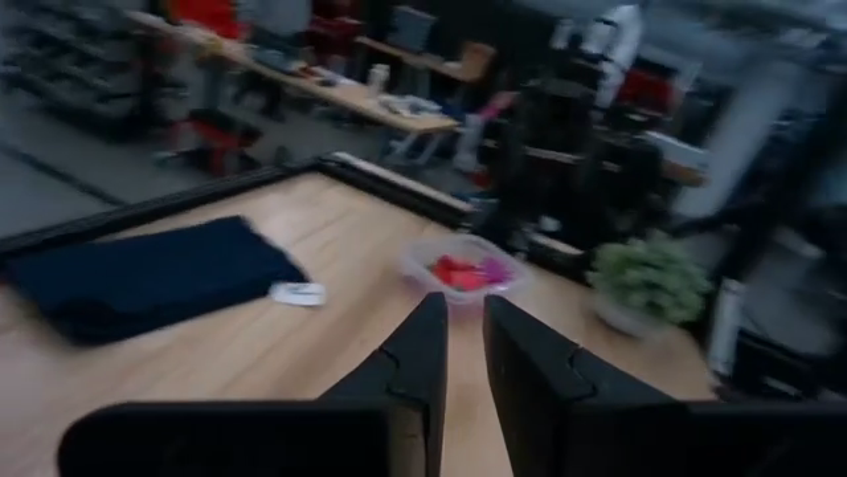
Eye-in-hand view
The side of the gripper that the navy cloth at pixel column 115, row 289 is on is the left.
The distance from the fingertips to the white tag at pixel column 293, row 293 is 384 mm.
